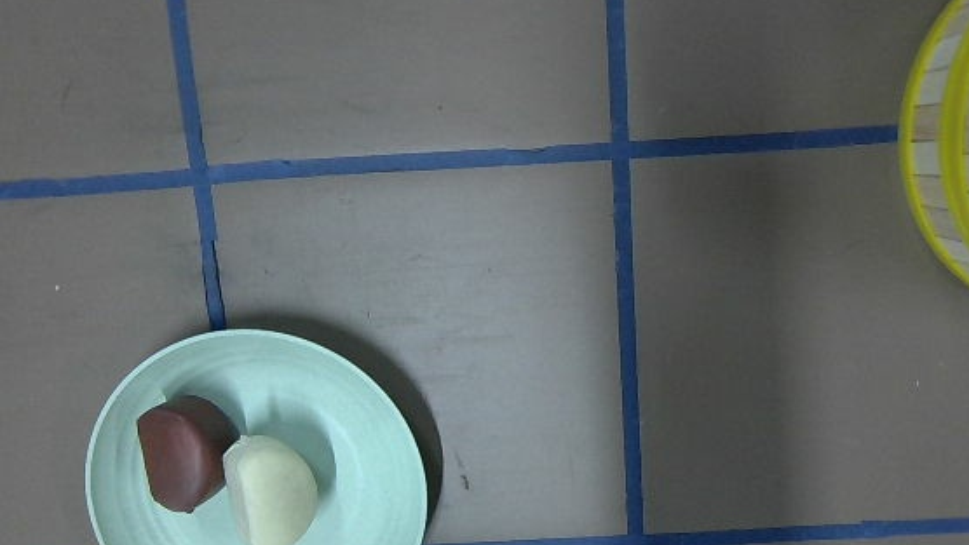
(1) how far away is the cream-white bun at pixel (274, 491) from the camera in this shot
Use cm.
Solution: 44.7 cm
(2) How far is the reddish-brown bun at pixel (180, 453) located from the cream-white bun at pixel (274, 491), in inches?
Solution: 2.3 in
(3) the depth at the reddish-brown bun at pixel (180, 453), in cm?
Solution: 45.0 cm
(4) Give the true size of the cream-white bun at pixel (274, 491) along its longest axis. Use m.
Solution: 0.066 m
